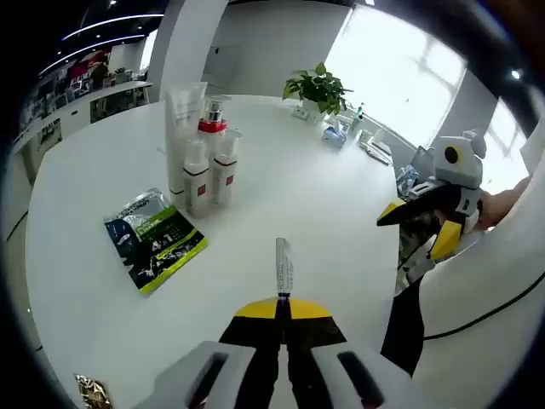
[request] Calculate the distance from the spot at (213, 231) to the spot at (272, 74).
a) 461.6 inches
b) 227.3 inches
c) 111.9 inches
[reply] c
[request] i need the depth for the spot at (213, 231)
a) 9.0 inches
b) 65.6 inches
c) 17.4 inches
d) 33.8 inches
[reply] a
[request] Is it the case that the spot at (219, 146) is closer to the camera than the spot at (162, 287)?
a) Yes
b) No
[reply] b
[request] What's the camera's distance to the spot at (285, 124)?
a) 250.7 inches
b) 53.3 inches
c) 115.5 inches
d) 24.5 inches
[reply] d
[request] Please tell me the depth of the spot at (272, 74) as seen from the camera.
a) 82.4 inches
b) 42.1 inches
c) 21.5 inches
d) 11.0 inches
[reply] a
